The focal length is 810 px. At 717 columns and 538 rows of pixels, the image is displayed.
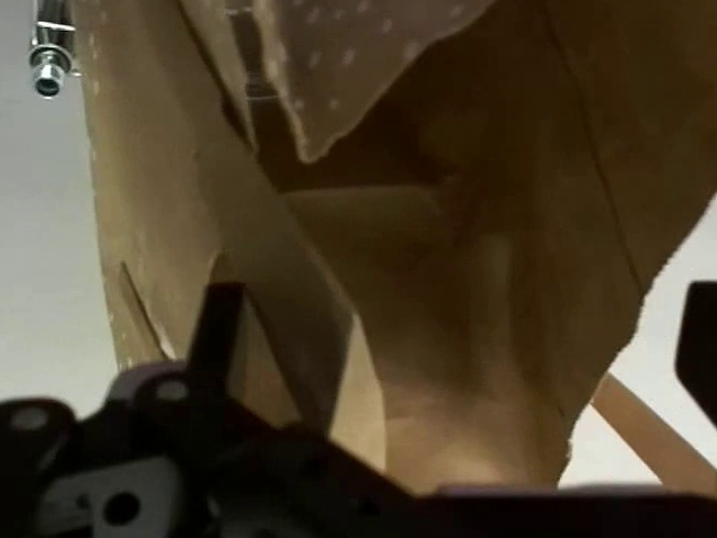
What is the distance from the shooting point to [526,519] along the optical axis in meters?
0.094

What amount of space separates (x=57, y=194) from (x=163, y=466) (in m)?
0.578

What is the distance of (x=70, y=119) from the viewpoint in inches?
27.51

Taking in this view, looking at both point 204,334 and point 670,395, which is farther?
point 670,395

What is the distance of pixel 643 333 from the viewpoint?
0.713m

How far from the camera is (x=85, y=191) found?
64.8 cm

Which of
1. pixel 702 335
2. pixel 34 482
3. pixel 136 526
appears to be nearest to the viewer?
pixel 34 482

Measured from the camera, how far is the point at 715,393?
15.1 cm

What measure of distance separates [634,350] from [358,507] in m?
0.654

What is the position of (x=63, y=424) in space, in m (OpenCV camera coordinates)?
(-0.039, 0.021, 0.106)

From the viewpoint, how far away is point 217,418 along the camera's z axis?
109 mm

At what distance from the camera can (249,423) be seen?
108mm

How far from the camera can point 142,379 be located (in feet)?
0.382

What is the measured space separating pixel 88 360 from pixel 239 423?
0.475 meters

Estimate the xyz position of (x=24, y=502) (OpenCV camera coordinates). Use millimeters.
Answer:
(-38, 27, 91)

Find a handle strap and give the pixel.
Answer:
(295,295)

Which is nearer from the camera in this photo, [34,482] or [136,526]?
[34,482]

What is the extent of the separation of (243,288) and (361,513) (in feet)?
0.242
